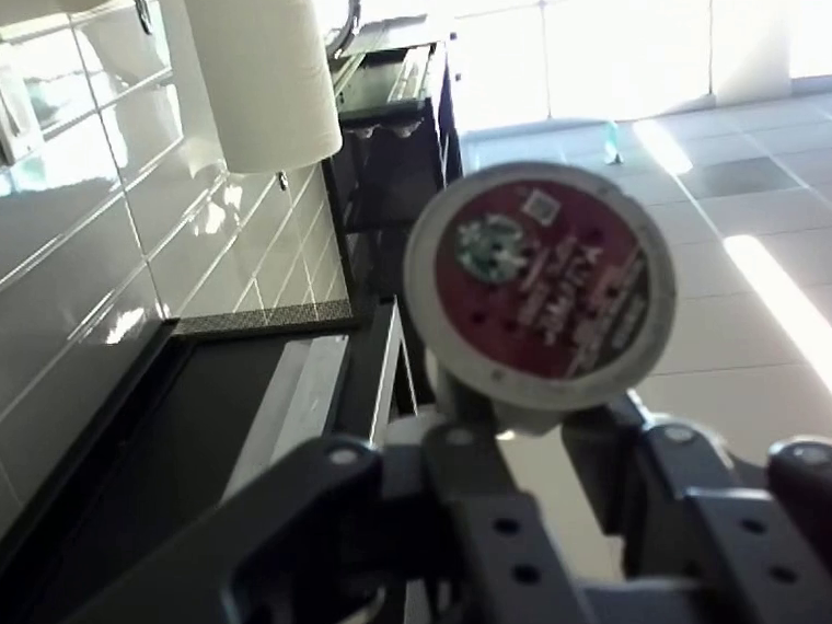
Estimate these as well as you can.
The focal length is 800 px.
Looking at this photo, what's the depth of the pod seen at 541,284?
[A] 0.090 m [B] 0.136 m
B
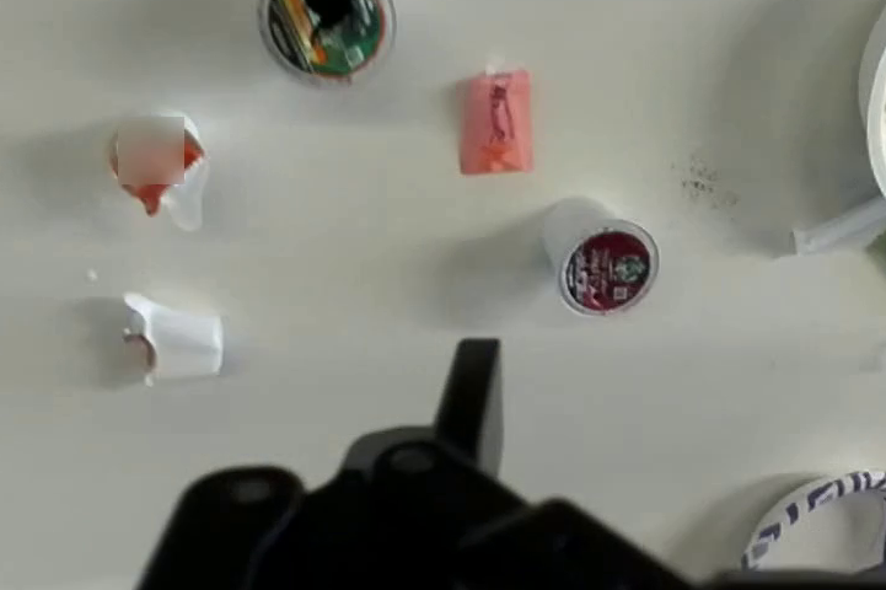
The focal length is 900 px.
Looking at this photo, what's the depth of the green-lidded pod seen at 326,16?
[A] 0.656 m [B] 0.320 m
B
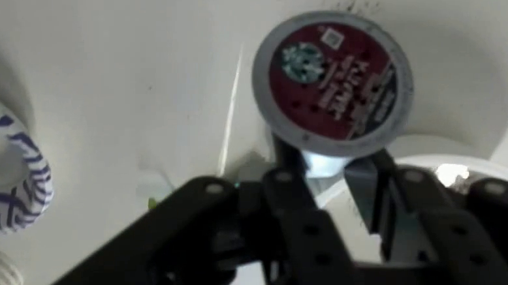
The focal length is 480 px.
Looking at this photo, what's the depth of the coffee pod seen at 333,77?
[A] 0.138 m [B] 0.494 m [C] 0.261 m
A
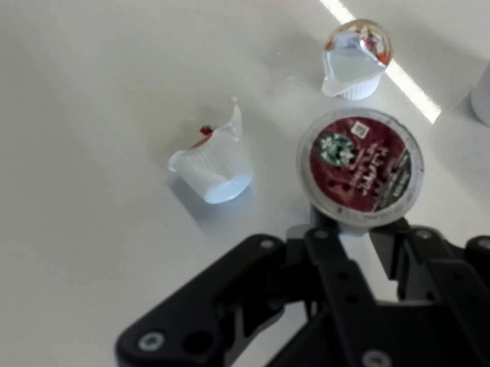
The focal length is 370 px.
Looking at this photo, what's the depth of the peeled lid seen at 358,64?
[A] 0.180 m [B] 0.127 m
A
